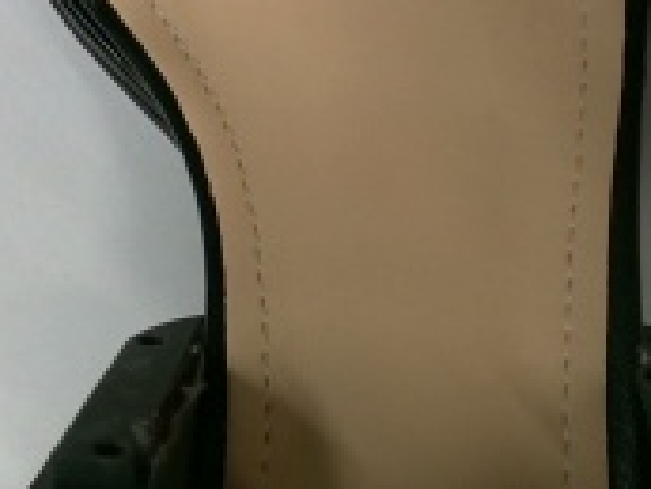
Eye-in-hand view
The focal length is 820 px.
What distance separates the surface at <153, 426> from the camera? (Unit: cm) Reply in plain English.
From the viewpoint of this photo, the surface at <153, 426> is 7.6 centimetres away.

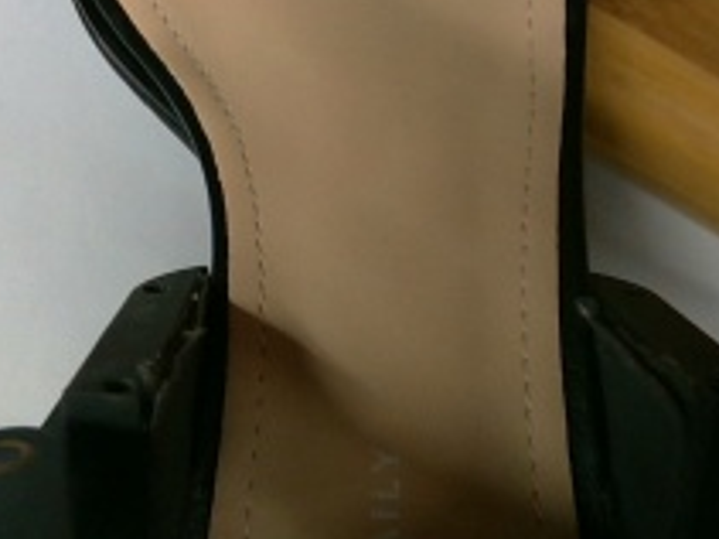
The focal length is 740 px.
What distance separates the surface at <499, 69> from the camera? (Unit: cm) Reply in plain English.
From the viewpoint of this photo, the surface at <499, 69> is 9.1 centimetres away.

